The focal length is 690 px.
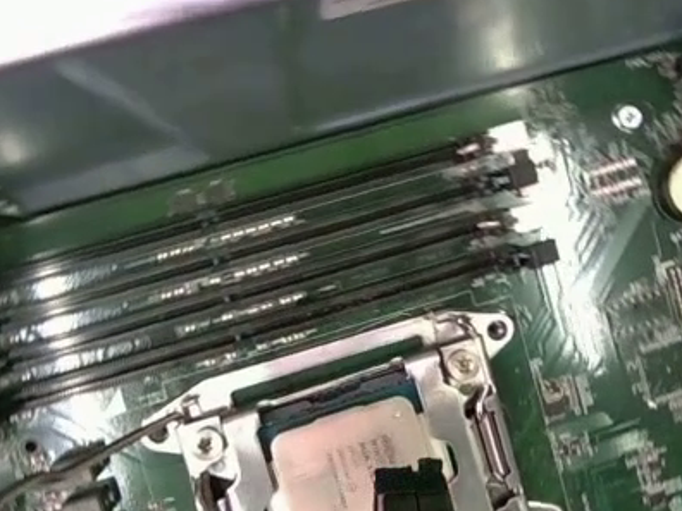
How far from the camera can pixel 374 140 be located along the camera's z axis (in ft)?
0.59

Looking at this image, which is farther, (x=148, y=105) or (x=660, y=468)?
(x=660, y=468)

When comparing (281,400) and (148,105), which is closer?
(148,105)

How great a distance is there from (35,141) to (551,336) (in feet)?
0.45

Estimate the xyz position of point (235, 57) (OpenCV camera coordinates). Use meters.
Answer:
(-0.014, -0.026, 0.089)

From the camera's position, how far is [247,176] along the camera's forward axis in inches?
7.07

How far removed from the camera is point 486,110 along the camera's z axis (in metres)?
0.18

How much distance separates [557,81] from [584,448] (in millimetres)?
103

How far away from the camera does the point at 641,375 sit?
0.19 metres

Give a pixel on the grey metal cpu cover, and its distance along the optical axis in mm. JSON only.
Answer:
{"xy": [465, 403], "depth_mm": 182}

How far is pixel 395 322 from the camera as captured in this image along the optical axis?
0.18m

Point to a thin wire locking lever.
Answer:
(85, 458)

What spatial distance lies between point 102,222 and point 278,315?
0.05 m

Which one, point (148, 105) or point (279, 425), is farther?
point (279, 425)

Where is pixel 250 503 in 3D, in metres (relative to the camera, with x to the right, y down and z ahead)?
(-0.023, 0.063, 0.178)

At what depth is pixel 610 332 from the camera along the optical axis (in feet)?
0.62

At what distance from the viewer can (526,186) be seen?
6.69 inches

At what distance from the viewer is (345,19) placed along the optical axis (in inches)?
3.28

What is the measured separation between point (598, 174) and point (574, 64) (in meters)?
0.03
